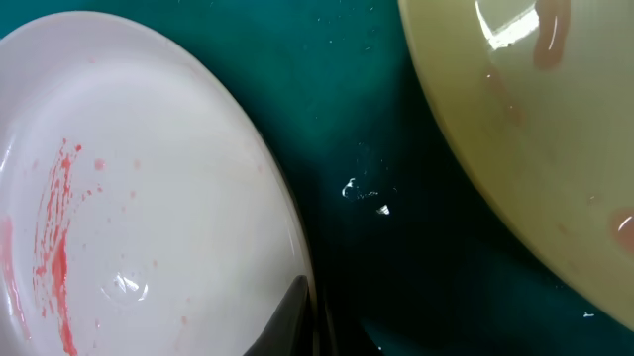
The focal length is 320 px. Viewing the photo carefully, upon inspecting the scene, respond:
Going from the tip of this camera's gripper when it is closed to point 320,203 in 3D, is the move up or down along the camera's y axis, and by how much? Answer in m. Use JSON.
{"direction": "up", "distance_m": 0.027}

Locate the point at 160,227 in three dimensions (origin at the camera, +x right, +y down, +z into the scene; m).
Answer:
(-0.056, 0.019, 0.118)

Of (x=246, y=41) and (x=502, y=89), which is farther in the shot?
(x=246, y=41)

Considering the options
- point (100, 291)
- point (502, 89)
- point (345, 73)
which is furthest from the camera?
point (100, 291)

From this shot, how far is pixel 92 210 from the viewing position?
0.425 feet

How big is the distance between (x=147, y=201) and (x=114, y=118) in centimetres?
3.4

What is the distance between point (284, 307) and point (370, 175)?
0.142 ft

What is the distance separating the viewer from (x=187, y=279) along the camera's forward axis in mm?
115

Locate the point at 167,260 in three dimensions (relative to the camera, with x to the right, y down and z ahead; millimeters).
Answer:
(-54, 31, 118)

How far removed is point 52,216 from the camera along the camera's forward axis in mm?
138

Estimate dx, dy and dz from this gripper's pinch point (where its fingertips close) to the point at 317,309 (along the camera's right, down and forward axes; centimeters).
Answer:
(0.1, 0.2, -0.4)

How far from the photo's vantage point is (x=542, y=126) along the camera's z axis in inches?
2.70

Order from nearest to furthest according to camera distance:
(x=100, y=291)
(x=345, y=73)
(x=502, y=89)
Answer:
(x=502, y=89) < (x=345, y=73) < (x=100, y=291)

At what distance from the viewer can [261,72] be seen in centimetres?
10.4

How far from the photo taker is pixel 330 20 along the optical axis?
0.314 feet

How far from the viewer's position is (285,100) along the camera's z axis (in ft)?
0.33

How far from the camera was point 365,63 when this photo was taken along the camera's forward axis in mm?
93

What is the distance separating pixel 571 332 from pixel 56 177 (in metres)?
0.19

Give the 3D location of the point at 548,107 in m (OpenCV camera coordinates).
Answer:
(0.050, -0.015, 0.068)

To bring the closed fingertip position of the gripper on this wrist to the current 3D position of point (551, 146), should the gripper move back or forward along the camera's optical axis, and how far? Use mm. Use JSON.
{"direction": "back", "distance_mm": 26}

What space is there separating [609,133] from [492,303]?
4.8cm

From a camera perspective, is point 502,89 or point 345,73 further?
point 345,73

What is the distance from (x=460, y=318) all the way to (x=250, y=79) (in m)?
0.10

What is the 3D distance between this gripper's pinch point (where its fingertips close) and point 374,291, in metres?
0.02

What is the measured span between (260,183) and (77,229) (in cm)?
9.0

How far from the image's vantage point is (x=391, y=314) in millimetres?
94

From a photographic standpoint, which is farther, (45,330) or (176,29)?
(45,330)
